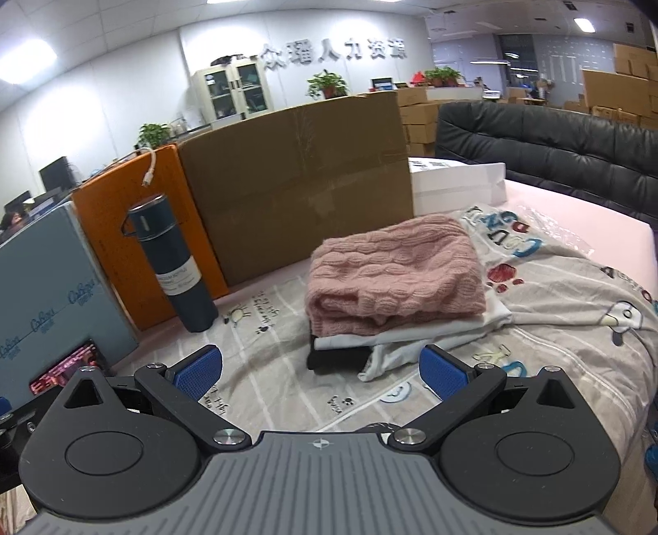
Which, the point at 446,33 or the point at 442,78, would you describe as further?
the point at 446,33

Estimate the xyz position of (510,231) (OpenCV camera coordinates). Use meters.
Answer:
(0.333, -0.074, 0.456)

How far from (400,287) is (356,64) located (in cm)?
494.0

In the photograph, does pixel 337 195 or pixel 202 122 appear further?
pixel 202 122

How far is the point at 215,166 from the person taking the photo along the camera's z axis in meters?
0.461

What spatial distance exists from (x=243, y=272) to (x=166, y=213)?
0.204 m

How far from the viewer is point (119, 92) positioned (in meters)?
2.629

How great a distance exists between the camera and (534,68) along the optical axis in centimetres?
444.7

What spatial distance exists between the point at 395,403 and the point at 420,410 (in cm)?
2.7

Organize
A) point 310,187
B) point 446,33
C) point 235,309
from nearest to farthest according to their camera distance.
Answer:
point 235,309 → point 310,187 → point 446,33

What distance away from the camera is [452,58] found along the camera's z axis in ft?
15.892

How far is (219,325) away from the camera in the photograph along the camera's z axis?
0.459m

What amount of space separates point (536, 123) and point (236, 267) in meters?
1.612

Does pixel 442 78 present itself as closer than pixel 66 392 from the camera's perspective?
No

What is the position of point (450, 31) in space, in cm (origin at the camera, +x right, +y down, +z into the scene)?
(269.9, -496.5, 439.4)

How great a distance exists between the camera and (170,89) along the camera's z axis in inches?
116.12

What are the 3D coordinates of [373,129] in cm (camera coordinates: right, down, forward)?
(10.2, -26.8, 52.0)

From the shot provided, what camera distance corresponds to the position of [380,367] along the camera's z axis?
0.309m

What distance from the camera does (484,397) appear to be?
68 millimetres

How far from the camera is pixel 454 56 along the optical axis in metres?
4.833

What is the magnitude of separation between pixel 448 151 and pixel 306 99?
113.40 inches

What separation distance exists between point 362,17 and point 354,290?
5.443m

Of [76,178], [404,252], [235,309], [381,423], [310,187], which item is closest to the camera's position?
[381,423]
